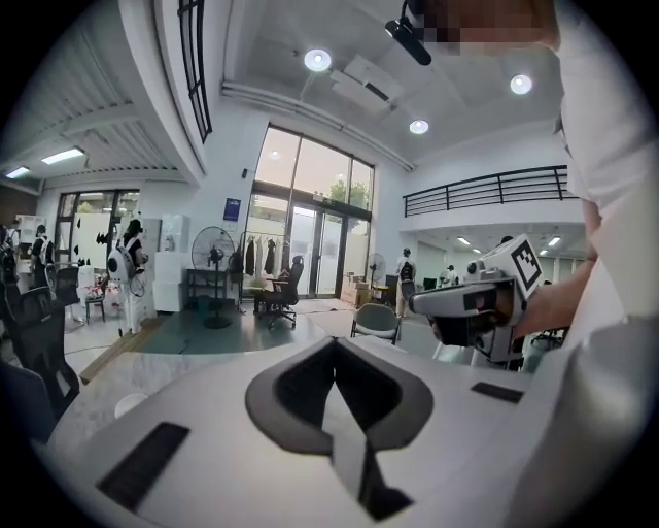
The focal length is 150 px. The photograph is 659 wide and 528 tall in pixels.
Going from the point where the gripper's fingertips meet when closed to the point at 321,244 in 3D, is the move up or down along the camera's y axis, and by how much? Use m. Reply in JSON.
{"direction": "up", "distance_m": 0.498}

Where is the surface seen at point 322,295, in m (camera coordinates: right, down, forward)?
(-0.263, 0.988, 4.363)

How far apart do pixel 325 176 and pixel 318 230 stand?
1.624 metres

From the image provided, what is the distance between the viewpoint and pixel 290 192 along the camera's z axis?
3666 mm

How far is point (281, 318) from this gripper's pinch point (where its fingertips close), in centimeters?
297.0

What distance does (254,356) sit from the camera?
1.742 ft

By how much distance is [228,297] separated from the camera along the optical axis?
9.442ft

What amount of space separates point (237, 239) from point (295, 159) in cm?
259.9

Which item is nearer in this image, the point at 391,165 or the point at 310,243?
the point at 310,243

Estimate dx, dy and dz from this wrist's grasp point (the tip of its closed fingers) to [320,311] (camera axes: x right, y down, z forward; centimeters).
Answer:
(-25.8, 108.4, 324.0)

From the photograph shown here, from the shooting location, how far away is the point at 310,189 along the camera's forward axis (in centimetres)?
397.5

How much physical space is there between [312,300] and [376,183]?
4.328 m

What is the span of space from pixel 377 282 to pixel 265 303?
325.3 cm

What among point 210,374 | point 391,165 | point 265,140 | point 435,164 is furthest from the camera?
point 391,165

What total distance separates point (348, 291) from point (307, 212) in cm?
240.2

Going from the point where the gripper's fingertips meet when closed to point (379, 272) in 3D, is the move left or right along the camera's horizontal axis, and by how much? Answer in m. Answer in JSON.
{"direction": "right", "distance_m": 1.438}

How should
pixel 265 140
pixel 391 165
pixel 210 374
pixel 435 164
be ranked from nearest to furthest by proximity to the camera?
pixel 210 374
pixel 265 140
pixel 435 164
pixel 391 165

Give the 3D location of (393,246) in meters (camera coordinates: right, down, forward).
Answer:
(2.143, -0.484, 5.154)

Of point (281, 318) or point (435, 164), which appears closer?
point (281, 318)

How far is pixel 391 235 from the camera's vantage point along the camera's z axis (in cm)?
509.0

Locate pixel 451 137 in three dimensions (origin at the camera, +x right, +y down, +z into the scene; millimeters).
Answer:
(3716, -3839, 3324)

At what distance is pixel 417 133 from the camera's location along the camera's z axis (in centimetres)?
381.3

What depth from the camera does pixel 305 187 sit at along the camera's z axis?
389.1 centimetres

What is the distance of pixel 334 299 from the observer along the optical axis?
4.452 meters

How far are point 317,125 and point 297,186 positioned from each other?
75.18 inches

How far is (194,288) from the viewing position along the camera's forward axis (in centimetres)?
245.4
